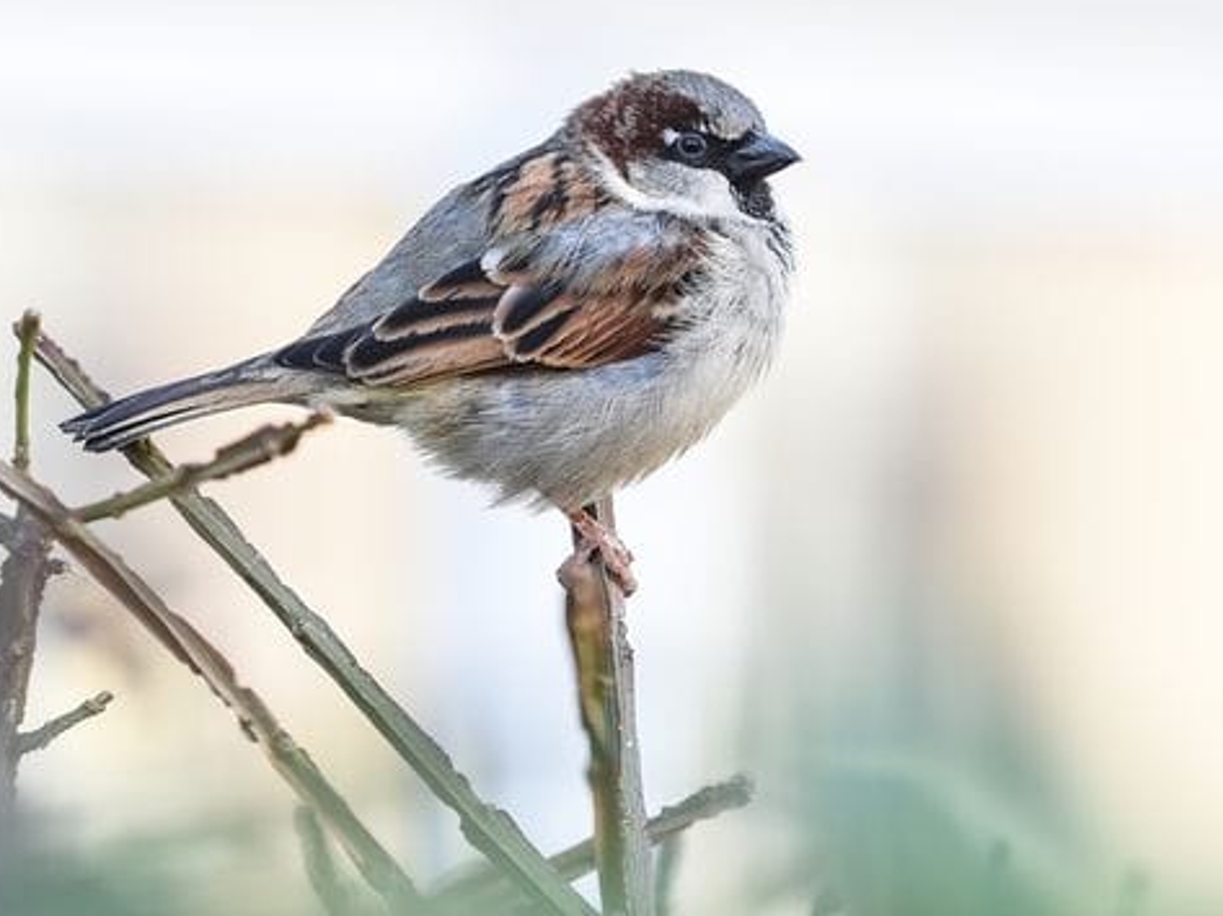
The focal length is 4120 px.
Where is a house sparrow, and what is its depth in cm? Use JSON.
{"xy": [549, 309], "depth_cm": 74.8}
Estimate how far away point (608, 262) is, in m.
0.767
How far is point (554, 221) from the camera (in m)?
0.764
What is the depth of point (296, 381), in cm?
71.8
